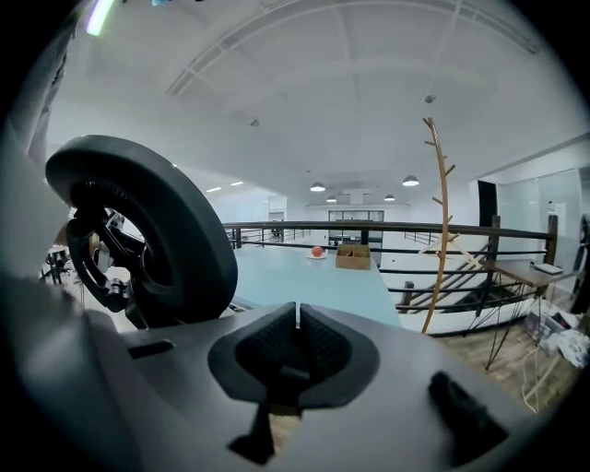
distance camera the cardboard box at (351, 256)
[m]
0.82 m
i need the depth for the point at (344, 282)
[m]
0.60 m
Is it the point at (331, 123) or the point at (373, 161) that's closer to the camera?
the point at (331, 123)
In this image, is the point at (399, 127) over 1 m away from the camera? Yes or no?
yes
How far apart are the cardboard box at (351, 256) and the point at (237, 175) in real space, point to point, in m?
3.73 m
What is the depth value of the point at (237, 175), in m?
3.46 m
